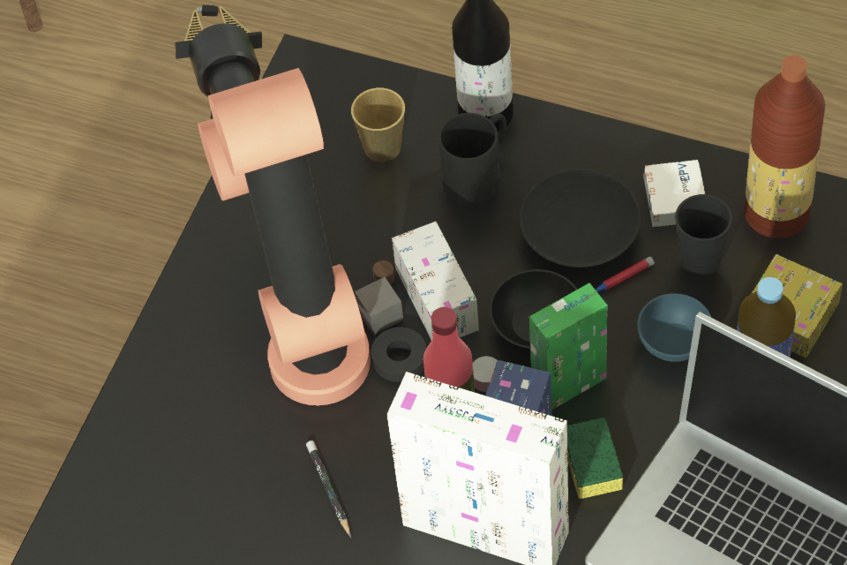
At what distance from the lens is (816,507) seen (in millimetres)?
2824

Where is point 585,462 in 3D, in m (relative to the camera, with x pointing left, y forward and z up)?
(-0.200, 2.850, -0.222)

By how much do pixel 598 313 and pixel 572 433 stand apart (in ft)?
0.54

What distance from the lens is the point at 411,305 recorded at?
3.04 m

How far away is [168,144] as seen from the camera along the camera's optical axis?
159.49 inches

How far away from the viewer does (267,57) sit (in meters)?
4.14

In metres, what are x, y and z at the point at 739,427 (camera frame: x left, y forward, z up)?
(-0.389, 2.835, -0.178)

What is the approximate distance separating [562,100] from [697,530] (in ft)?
4.55

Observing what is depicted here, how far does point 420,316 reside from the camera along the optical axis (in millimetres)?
3016

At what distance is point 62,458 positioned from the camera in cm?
371.4

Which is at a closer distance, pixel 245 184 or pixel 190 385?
pixel 245 184

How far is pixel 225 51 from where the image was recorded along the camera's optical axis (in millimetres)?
2872

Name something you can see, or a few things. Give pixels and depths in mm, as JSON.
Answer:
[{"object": "cylinder", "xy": [383, 271], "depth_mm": 3038}, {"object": "marker", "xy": [625, 274], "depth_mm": 3028}]

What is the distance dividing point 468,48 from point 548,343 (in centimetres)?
45.7

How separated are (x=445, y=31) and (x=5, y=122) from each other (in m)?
0.80

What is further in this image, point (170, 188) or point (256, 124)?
point (170, 188)

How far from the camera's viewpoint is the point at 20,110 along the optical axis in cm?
411.2

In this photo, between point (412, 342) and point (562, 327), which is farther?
point (412, 342)
